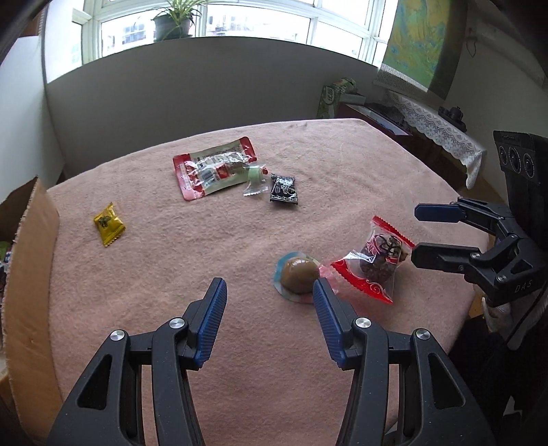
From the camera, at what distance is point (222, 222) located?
0.620 ft

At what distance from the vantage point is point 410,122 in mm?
916

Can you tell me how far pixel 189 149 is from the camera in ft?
0.881

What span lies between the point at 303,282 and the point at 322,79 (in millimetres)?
972

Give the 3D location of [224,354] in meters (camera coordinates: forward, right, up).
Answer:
(0.114, -0.029, -0.079)

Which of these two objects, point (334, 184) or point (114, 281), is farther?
point (334, 184)

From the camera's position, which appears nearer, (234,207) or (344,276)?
(344,276)

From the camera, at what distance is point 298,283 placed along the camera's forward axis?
14.3cm

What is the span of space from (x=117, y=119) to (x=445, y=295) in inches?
34.52

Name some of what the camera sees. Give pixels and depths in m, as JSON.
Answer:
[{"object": "brown egg-shaped snack", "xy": [298, 274], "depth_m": 0.144}]

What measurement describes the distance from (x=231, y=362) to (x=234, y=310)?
0.118 ft

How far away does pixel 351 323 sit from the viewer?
0.077 metres

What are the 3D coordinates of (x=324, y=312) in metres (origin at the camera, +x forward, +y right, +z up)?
(0.093, 0.026, -0.040)

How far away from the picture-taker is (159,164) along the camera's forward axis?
24.0 cm

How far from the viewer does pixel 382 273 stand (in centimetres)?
14.1

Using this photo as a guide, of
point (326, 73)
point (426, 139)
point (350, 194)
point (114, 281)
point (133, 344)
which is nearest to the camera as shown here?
point (133, 344)

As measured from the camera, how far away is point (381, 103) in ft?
3.302

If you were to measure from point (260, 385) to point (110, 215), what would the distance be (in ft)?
0.644
